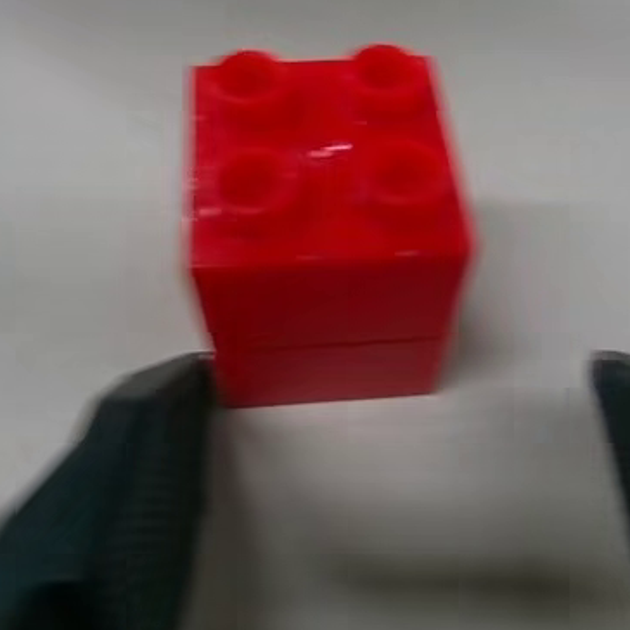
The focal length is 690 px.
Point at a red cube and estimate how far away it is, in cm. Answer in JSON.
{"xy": [331, 227], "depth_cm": 7.8}
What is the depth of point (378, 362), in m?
0.09
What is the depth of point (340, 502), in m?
0.09
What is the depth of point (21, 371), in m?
0.10
